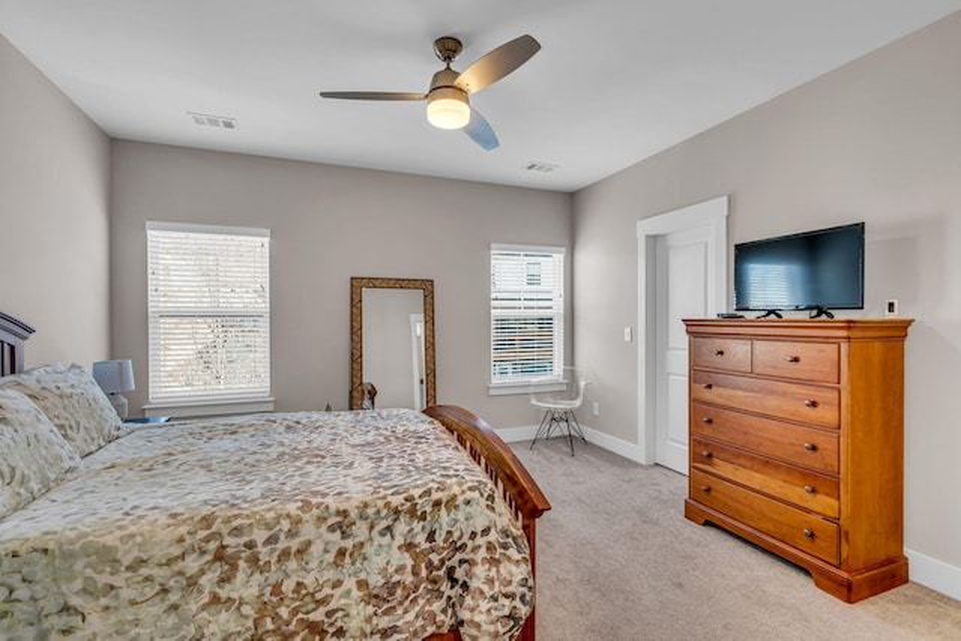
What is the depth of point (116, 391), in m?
3.137
